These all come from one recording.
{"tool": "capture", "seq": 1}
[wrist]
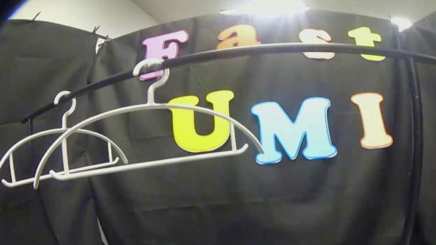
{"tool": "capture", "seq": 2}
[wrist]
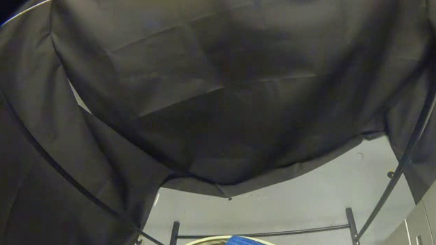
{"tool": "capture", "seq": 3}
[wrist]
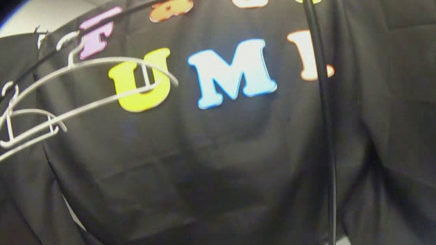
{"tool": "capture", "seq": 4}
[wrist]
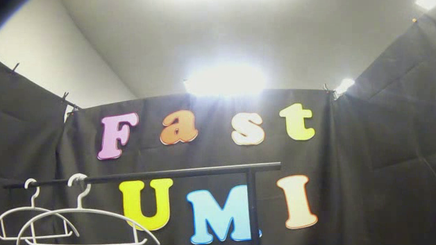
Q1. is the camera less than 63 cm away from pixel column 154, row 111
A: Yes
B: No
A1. B: No

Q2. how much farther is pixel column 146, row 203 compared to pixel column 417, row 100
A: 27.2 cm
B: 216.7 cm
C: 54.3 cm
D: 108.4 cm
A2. C: 54.3 cm

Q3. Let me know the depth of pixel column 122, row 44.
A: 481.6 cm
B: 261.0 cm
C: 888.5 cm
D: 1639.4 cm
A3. B: 261.0 cm

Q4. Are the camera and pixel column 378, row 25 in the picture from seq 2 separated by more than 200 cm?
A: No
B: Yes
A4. A: No

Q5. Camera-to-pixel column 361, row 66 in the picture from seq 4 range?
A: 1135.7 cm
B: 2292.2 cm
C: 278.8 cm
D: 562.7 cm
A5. C: 278.8 cm

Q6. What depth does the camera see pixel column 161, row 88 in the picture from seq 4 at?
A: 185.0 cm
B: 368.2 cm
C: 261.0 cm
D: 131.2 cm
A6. B: 368.2 cm

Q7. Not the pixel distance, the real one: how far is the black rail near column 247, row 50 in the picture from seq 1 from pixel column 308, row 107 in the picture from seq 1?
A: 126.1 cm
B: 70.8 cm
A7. B: 70.8 cm

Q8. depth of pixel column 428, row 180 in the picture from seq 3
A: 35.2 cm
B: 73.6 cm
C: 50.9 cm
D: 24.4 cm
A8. C: 50.9 cm

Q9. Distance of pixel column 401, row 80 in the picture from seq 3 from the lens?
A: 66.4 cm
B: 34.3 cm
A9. A: 66.4 cm

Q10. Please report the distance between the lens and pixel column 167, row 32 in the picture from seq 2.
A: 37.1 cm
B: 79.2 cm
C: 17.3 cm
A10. B: 79.2 cm

